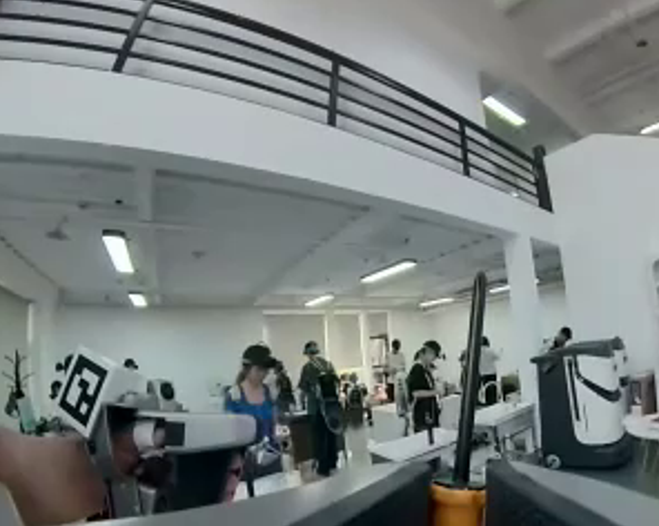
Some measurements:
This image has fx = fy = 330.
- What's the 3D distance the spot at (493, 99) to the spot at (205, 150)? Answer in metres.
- 4.47 m
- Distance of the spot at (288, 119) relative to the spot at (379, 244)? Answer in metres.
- 2.12 m
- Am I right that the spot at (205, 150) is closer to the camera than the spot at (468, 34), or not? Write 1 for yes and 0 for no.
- 1
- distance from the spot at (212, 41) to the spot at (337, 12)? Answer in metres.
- 1.37 m
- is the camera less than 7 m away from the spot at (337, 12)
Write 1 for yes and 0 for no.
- 1
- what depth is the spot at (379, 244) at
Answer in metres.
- 4.01 m
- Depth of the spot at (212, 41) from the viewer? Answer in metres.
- 2.36 m
